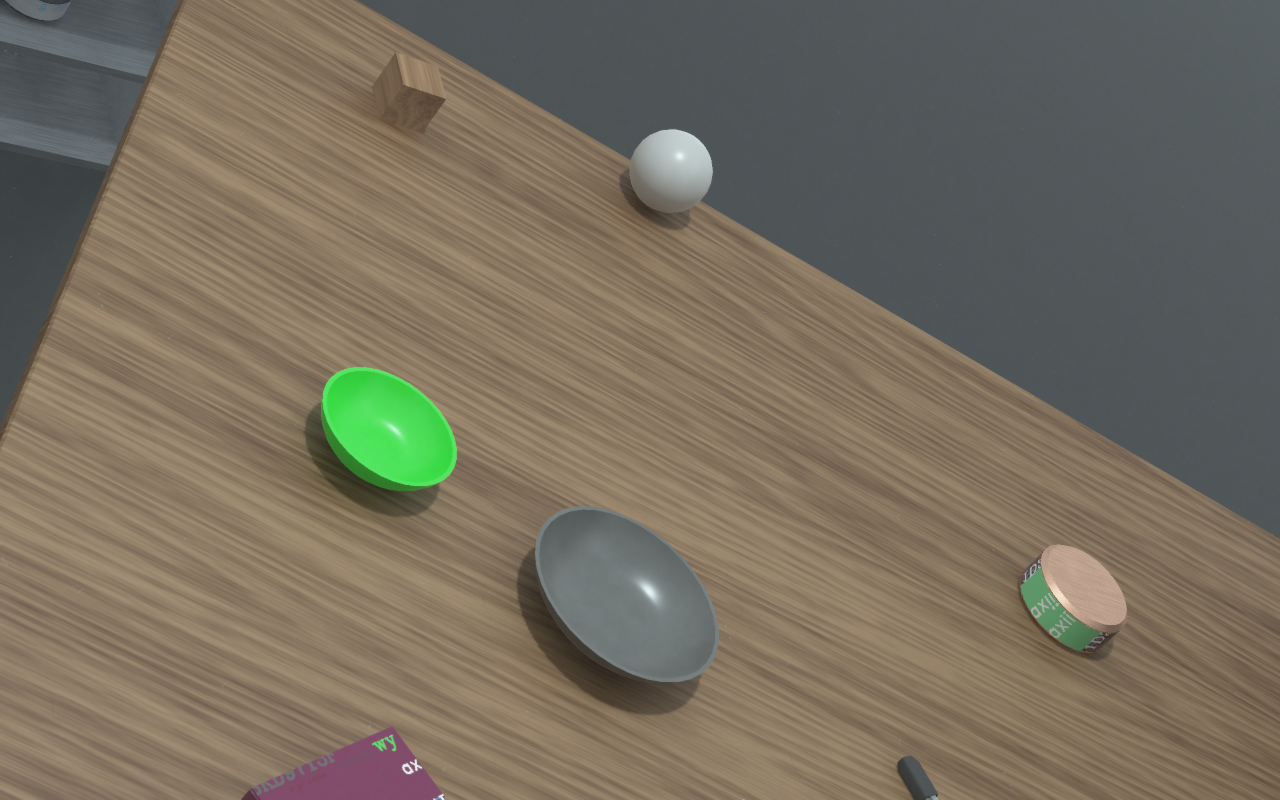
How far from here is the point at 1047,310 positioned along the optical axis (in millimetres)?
4201

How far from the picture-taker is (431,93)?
198.6cm

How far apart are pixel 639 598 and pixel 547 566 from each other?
0.259 feet

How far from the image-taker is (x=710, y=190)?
3854mm

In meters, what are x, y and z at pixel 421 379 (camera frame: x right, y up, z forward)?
(-0.150, 0.014, 1.812)

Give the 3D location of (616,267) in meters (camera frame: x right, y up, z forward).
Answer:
(-0.018, 0.102, 2.043)

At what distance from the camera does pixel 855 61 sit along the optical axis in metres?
4.403

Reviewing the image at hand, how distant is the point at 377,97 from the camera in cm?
200.5

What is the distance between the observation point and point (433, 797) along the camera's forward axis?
4.992 feet

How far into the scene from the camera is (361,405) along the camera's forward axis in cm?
174.2

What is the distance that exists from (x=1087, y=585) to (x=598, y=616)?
48.7cm

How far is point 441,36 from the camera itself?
371.6 centimetres

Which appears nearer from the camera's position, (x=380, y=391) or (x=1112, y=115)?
(x=380, y=391)

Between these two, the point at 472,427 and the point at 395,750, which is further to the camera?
the point at 472,427

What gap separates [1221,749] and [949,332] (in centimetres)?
193.7

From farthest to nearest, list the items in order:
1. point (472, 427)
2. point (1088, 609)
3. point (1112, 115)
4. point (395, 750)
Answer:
point (1112, 115) > point (1088, 609) > point (472, 427) > point (395, 750)

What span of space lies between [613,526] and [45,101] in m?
1.544
